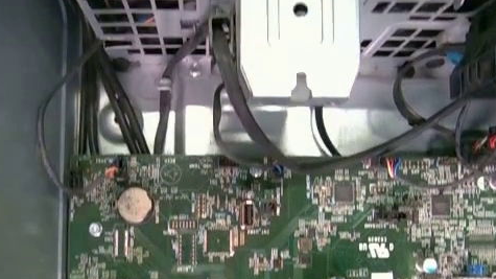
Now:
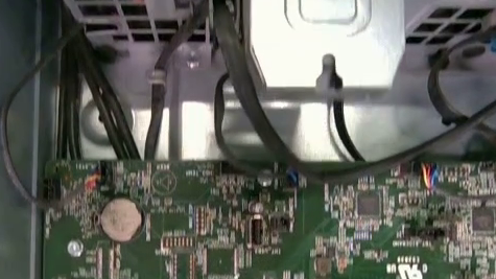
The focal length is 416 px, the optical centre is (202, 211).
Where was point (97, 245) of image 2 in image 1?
[114, 226]
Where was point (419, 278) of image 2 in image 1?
[386, 255]
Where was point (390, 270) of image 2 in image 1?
[361, 248]
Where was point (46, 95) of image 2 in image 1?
[70, 100]
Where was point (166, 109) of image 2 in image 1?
[172, 111]
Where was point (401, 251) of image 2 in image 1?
[371, 232]
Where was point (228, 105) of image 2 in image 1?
[224, 108]
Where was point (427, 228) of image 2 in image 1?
[392, 212]
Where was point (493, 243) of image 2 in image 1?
[449, 226]
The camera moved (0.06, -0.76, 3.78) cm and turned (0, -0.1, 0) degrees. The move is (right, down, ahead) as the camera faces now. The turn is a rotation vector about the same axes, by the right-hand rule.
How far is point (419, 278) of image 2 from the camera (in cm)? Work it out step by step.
In image 1: (386, 255)
Lens distortion: small
Without the rotation = (386, 255) rotated by (0, 0.1, 0) degrees = (387, 255)
Parallax in x = 387 - 419 = -32 px
Pixels from centre = 387 - 202 = 185 px
Depth = (focal length * move right - pixels from centre * move ahead) / parallax = (416 * 0.06 - 185 * 3.78) / (-32) = (24.96 - 699.3) / (-32) = -674.34 / (-32) = 21.1 cm
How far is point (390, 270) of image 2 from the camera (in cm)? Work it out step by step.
In image 1: (361, 248)
Lens distortion: small
Without the rotation = (361, 248) rotated by (0, 0.1, 0) degrees = (362, 248)
Parallax in x = 362 - 390 = -28 px
Pixels from centre = 362 - 202 = 160 px
Depth = (focal length * move right - pixels from centre * move ahead) / parallax = (416 * 0.06 - 160 * 3.78) / (-28) = (24.96 - 604.8) / (-28) = -579.84 / (-28) = 20.7 cm
